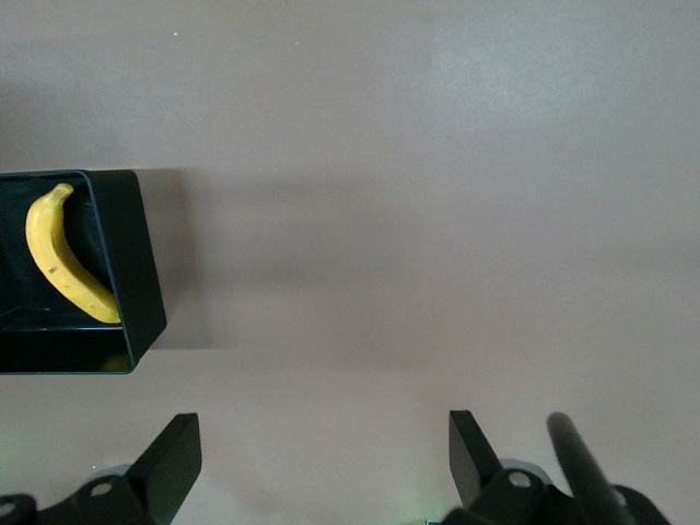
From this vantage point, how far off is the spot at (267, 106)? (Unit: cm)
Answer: 49.4cm.
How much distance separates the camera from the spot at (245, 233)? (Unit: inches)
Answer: 21.4in.
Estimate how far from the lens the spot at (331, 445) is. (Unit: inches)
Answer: 25.2in.
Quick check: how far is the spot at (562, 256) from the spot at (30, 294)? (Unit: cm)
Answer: 72.6cm.
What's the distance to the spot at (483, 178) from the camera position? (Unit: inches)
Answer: 19.6in.
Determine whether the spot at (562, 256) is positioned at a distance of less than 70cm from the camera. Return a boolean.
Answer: True
